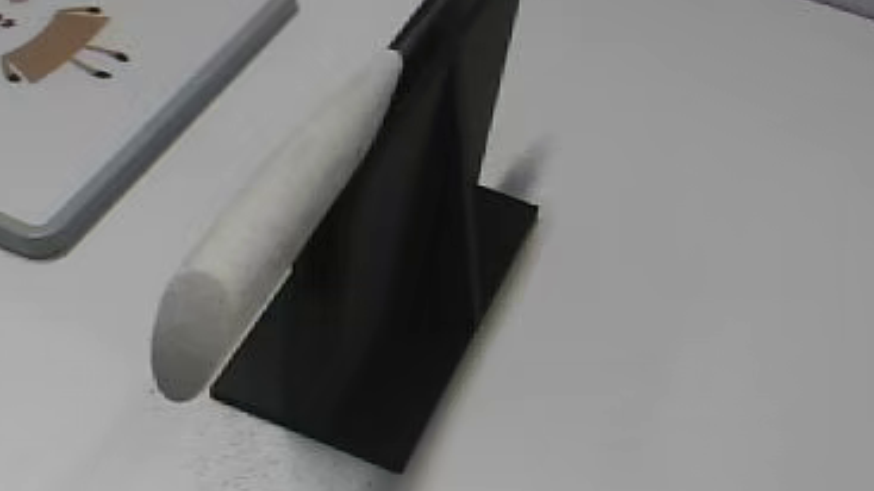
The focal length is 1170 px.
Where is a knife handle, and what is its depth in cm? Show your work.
Pixel: (215, 299)
Endpoints: (239, 194), (305, 241)
Span in the image = sqrt((305 - 239)^2 + (241 - 194)^2) = 81 px
Real span ≈ 2.0 cm
Depth = focal length * real span / span in the image = 1170 * 2.0 / 81 = 28.9 cm
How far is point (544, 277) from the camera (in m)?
0.49
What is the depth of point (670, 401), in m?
0.45
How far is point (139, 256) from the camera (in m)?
0.48
